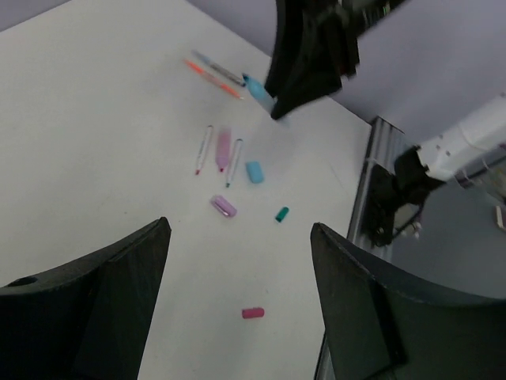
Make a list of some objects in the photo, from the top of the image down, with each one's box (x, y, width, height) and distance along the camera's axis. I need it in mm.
1. gray pen: [192, 50, 54, 37]; 678 mm
2. orange pen: [184, 59, 59, 40]; 651 mm
3. white pen: [195, 125, 18, 50]; 557 mm
4. pink highlighter: [216, 127, 15, 45]; 574 mm
5. white pen: [226, 139, 18, 49]; 585 mm
6. blue eraser: [245, 161, 19, 23]; 560 mm
7. purple eraser: [210, 195, 27, 23]; 498 mm
8. red eraser: [242, 307, 23, 12]; 443 mm

